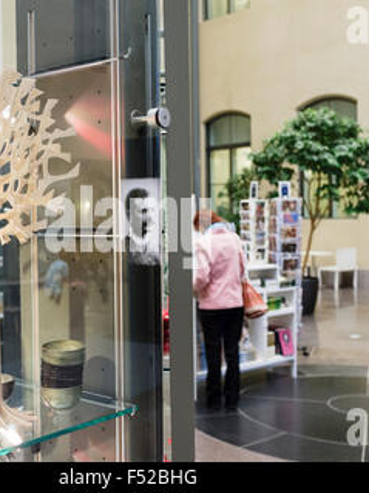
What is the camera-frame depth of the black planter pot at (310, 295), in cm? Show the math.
Edges: (310, 275), (309, 315)
Physical size across the view ≈ 41.2 cm
Size in the image = √((310 − 309)² + (315 − 275)²) = 40 px
Focal length ≈ 650 px
Distance = focal length × physical size / size in the image = 650 × 41.2 / 40 = 669.5 cm
